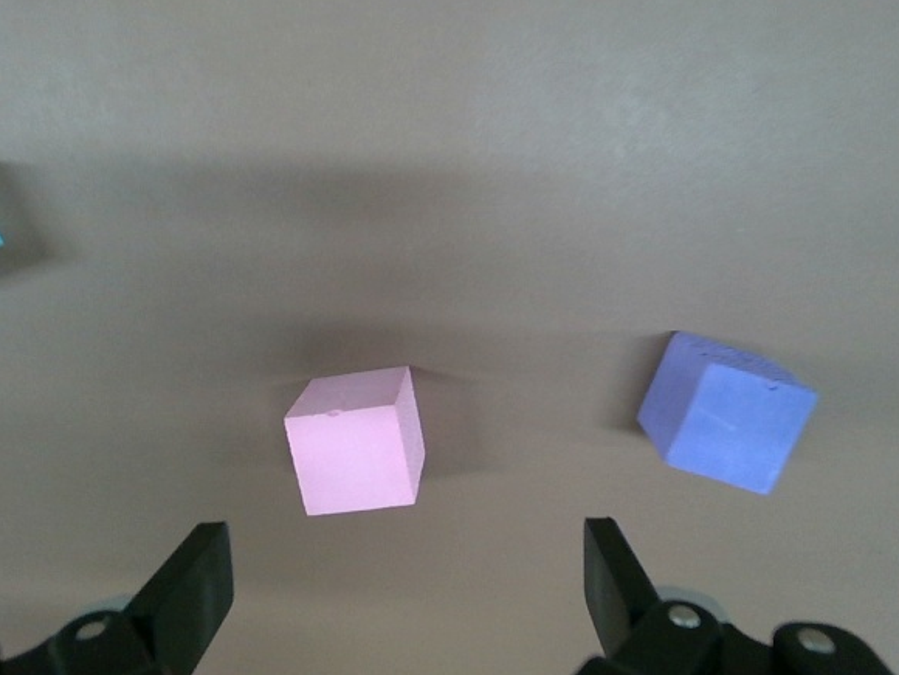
Q: how much further forward from fingertips to the blue block at (721, 415)
(in cm)
A: That'd be 13.2 cm.
Q: remaining fingertip advance to the pink block at (354, 425)? (in cm)
A: Estimated 14.9 cm.
Q: how far left or right do the fingers have to go to be in line with the pink block at (354, 425)
(in cm)
A: 3.7 cm to the left, more or less.
Q: For alignment with the blue block at (721, 415), what lateral step should the arm take? (in cm)
A: Approximately 14.8 cm to the right.
